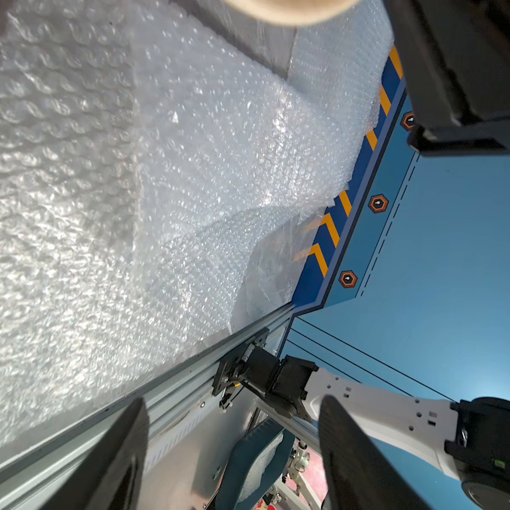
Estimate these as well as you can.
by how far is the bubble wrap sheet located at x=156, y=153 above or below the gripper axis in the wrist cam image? Up: 5.6 cm.
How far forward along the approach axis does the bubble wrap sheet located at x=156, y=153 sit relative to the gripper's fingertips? 13.7 cm.
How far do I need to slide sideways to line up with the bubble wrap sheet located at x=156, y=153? Left: 5.4 cm.
